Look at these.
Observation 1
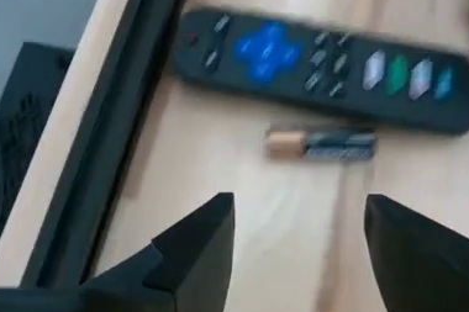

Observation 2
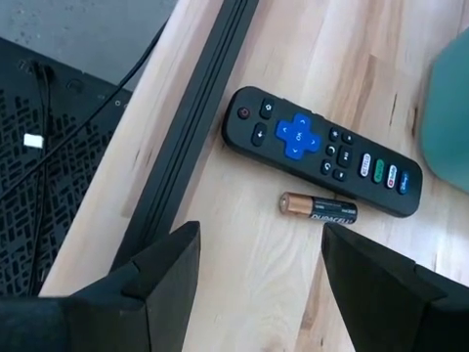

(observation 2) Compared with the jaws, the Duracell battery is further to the right in the image.
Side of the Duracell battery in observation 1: right.
